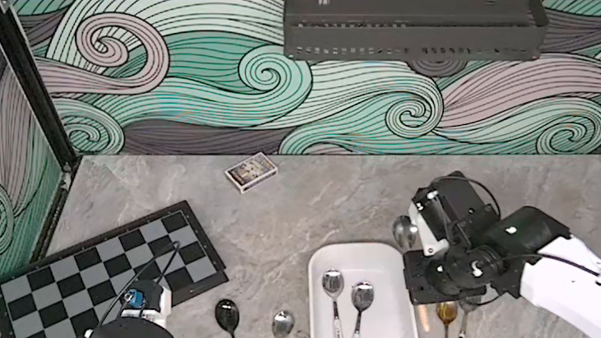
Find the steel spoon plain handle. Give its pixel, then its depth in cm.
(283, 322), 97.3 cm
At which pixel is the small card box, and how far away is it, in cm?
(248, 173), 119.1 cm
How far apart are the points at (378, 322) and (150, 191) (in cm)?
52.9
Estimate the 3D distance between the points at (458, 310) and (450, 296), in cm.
27.7
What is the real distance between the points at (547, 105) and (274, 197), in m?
0.570
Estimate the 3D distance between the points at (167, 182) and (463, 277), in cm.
72.7
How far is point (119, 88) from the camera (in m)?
1.159
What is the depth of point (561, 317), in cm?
55.3
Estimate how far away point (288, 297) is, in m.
1.029
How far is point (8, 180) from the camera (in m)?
1.065
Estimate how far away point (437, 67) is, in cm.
112.9
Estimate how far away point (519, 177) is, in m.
1.213
